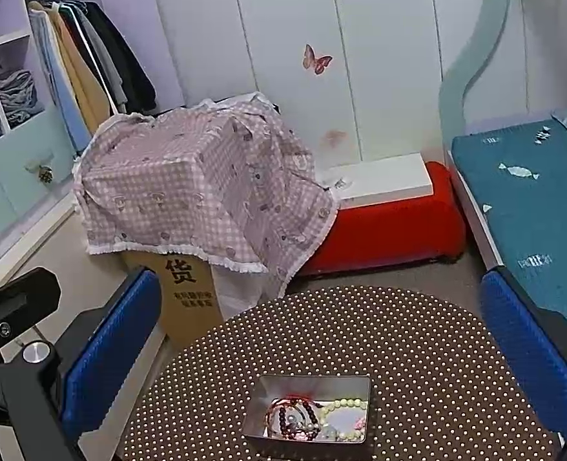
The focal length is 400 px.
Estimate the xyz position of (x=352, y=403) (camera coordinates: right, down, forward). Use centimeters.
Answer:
(8.2, 22.6, 47.5)

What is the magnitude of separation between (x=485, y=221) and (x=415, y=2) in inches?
35.03

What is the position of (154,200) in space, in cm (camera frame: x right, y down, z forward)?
(-38.2, -8.0, 113.4)

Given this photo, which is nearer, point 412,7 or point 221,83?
point 412,7

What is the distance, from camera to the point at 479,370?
45.7 centimetres

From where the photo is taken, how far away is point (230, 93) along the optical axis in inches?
64.14

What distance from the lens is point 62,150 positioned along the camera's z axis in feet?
3.922

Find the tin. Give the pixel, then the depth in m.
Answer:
[310,445], 0.391 m

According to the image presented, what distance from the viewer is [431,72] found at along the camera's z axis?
1.459 meters

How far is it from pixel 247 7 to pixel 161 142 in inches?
26.69

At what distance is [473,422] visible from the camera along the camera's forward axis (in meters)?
0.401

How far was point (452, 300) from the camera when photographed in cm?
141.2

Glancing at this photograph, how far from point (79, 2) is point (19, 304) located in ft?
5.169

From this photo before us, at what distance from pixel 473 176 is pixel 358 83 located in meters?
0.606

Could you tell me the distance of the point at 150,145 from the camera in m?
1.231

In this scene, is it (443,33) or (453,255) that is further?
(453,255)

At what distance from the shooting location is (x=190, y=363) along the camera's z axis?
60.8 cm
